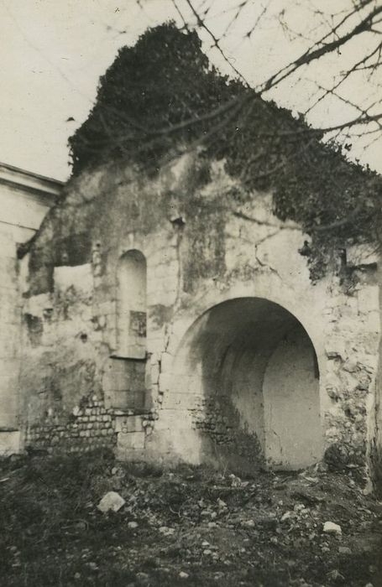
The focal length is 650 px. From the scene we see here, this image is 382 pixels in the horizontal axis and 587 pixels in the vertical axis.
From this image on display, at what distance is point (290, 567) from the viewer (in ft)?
18.5

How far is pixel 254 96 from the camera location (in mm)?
4008

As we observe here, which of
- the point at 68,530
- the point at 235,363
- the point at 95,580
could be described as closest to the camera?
the point at 95,580

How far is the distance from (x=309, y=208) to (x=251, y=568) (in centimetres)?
484

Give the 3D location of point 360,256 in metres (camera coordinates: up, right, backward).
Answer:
(0.47, 2.14, -8.22)

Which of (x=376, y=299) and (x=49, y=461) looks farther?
(x=49, y=461)

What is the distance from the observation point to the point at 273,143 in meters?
4.77

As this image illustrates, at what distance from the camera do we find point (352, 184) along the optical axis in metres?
8.31

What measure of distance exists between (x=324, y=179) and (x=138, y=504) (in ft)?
15.6

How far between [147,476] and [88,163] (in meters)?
5.66

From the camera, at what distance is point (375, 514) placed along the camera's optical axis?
23.2 ft

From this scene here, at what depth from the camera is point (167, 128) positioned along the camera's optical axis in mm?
3973

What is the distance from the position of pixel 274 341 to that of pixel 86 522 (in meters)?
4.82

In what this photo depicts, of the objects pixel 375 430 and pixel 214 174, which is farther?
pixel 214 174

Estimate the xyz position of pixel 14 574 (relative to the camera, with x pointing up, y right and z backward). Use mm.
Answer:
(-2526, -1581, -5848)

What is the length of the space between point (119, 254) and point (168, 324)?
5.28 ft

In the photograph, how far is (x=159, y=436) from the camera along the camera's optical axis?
9719 millimetres

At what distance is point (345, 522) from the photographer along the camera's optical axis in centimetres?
678

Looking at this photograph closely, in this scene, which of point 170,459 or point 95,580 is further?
point 170,459

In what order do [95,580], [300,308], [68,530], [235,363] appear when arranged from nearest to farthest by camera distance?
[95,580] < [68,530] < [300,308] < [235,363]

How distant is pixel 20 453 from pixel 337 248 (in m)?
6.72

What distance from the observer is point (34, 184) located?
40.7 feet

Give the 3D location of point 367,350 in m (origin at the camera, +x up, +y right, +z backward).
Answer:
(-0.71, 2.19, -8.10)
